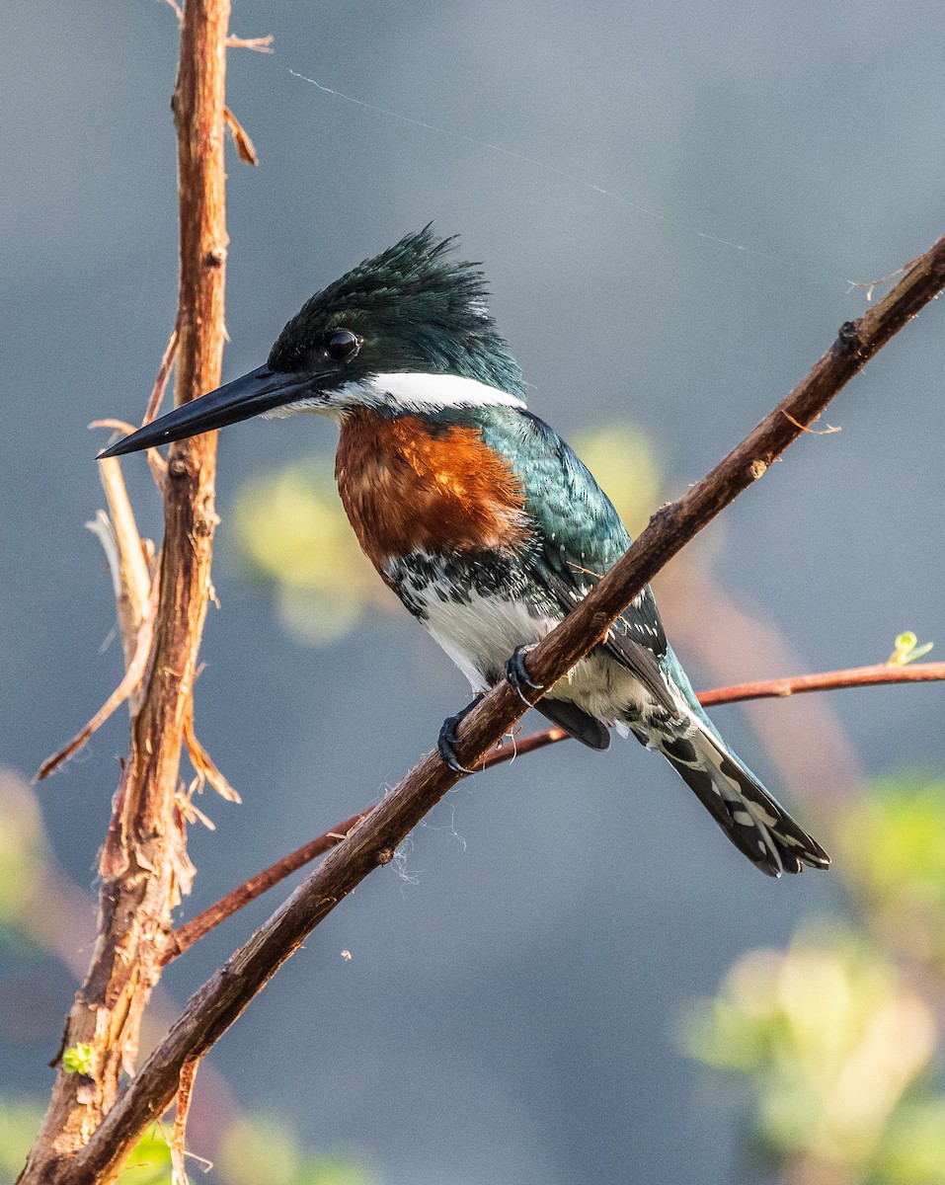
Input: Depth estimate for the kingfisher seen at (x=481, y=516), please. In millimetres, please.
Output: 543mm
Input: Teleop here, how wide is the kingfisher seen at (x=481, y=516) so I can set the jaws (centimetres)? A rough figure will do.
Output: 7cm
